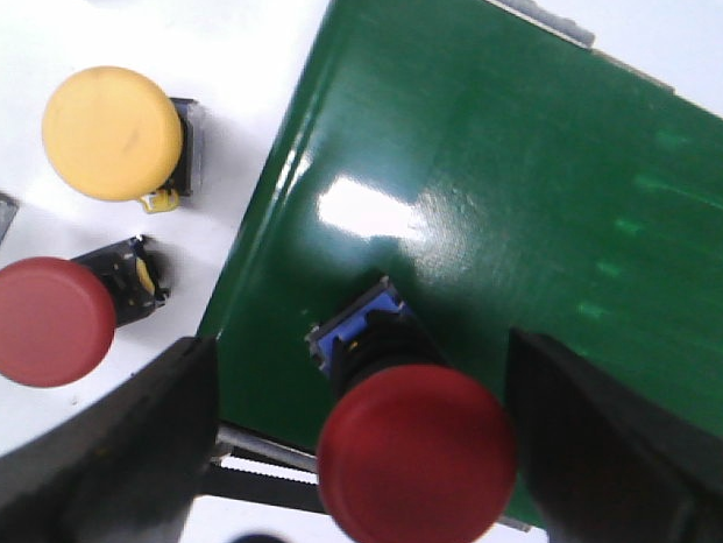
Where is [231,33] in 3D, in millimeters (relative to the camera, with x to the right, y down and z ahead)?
(-53, -96, 227)

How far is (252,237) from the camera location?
17.6cm

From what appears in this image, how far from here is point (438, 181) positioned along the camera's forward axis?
177 mm

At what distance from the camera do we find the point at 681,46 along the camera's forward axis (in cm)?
24.8

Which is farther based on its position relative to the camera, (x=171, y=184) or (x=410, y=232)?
(x=171, y=184)

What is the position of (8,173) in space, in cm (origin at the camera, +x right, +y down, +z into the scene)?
(-14.1, -3.9, 22.8)

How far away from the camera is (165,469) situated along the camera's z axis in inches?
3.57

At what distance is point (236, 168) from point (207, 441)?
0.148 m

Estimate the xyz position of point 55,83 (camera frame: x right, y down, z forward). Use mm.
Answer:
(-121, -74, 224)

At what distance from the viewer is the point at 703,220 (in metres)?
0.189

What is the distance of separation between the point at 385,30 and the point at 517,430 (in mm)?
118

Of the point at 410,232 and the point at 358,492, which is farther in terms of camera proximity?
the point at 410,232

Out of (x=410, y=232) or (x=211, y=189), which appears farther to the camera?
(x=211, y=189)

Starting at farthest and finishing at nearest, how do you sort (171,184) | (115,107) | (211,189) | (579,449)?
(211,189) → (171,184) → (115,107) → (579,449)

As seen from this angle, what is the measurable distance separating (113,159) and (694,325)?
19.2cm

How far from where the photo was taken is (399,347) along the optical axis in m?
0.129

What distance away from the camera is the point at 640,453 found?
76 mm

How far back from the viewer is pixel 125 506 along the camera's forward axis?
0.078m

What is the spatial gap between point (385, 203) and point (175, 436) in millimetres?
102

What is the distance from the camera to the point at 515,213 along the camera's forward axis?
0.596ft

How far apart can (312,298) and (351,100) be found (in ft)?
0.203

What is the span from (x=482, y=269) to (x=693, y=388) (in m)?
0.086

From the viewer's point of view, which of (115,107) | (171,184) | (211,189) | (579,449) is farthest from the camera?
(211,189)
